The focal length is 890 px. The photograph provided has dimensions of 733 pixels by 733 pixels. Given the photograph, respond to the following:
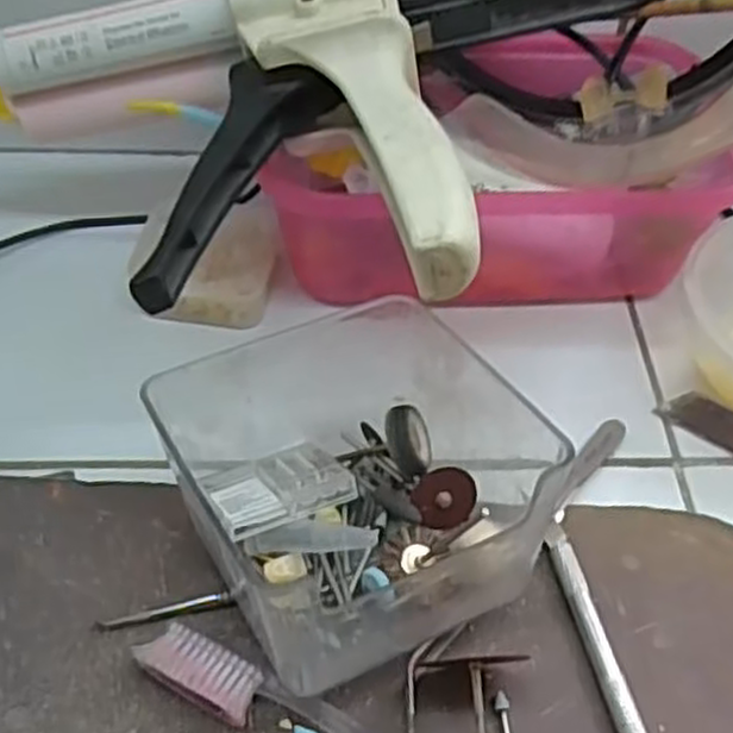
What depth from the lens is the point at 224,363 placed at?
0.28 m

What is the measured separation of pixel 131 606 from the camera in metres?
0.28

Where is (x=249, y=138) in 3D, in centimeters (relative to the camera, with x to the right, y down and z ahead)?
(-3.9, -7.5, 31.5)

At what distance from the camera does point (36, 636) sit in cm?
27.3

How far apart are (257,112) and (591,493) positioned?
17.8 cm

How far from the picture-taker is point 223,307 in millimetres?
370

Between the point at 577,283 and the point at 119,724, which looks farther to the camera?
the point at 577,283

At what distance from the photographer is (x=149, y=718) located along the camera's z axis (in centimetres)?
25.6

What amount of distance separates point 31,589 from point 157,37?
7.86 inches

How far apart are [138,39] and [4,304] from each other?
0.410 feet

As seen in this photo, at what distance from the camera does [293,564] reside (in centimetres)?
27.6

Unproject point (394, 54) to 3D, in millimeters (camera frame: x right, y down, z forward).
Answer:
(9, -101, 312)

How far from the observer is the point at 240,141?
0.31 metres

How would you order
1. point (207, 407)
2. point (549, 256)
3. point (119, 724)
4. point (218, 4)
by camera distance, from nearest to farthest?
point (119, 724), point (207, 407), point (218, 4), point (549, 256)

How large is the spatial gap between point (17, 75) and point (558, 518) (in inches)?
9.99

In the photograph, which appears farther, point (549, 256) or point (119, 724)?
point (549, 256)

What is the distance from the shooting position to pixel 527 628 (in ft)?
0.92

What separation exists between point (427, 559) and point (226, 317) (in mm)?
149

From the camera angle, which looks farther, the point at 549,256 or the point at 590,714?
the point at 549,256

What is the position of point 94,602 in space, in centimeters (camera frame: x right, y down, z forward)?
(-8.9, 7.7, 28.2)

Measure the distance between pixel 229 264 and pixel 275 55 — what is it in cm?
9.4

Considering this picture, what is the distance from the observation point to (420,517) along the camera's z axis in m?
0.28

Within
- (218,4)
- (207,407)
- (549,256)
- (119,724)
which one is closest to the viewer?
(119,724)
